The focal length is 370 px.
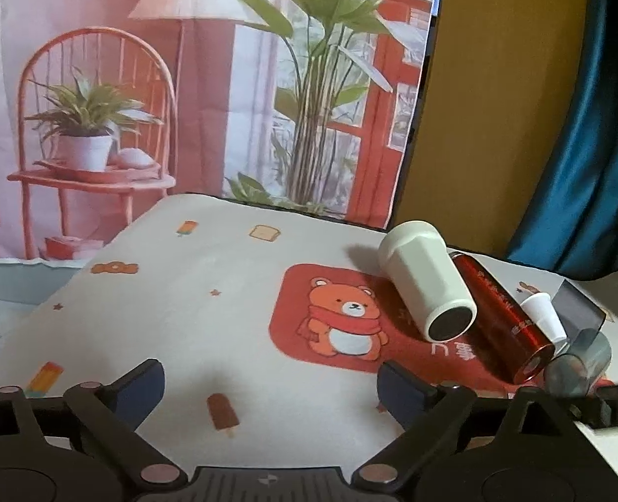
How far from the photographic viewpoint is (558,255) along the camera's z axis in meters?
0.633

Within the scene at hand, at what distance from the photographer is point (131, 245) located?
476 millimetres

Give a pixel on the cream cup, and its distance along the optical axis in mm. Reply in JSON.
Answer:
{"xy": [426, 283], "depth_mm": 398}

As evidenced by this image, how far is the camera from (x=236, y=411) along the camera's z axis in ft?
0.935

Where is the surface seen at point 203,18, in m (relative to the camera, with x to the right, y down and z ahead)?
(-0.201, -0.486, 0.629)

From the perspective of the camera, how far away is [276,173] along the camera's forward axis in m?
0.826

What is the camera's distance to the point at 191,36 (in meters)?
0.649

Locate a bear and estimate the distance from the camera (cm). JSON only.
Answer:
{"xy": [345, 322], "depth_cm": 41.3}

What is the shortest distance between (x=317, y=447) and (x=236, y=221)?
401 millimetres

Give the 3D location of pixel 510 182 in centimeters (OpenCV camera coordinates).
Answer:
(39.9, -13.8, 64.2)

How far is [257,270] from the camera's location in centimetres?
47.5

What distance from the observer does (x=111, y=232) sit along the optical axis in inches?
34.37

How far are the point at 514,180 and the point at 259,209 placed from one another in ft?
1.624

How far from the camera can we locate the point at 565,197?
0.552 metres

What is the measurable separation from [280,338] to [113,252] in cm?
26.7

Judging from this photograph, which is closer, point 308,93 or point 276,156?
point 308,93

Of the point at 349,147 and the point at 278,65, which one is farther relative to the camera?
the point at 349,147

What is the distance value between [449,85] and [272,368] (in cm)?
66.1

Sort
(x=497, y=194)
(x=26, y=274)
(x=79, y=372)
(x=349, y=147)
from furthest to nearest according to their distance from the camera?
(x=26, y=274)
(x=349, y=147)
(x=497, y=194)
(x=79, y=372)

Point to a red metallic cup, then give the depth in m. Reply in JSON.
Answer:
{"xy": [499, 317], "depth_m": 0.390}

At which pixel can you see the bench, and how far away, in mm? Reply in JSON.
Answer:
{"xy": [186, 297], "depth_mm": 401}
